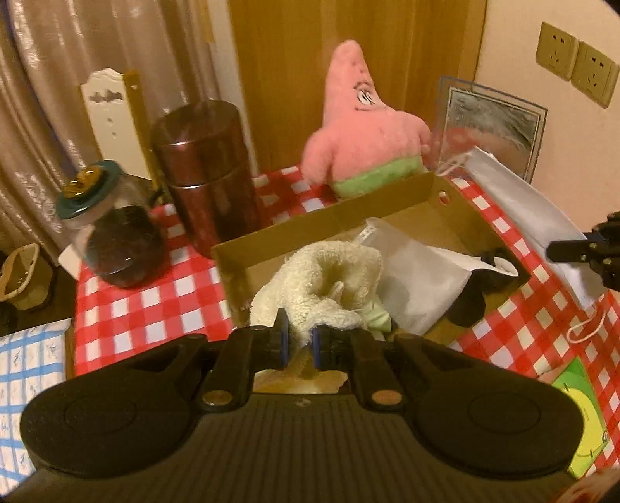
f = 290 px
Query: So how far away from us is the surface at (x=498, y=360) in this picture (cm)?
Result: ~27.0 centimetres.
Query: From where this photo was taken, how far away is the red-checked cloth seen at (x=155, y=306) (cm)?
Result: ~34.8 centimetres.
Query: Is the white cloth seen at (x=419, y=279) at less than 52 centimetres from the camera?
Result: Yep.
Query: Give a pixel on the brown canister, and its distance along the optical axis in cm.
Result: (x=205, y=174), 29.1 centimetres
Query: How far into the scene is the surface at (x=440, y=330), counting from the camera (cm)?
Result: ~29.6 centimetres.
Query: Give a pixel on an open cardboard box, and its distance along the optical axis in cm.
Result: (x=337, y=217), 37.5 centimetres
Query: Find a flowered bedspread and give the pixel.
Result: I can't tell, because I don't see any flowered bedspread.
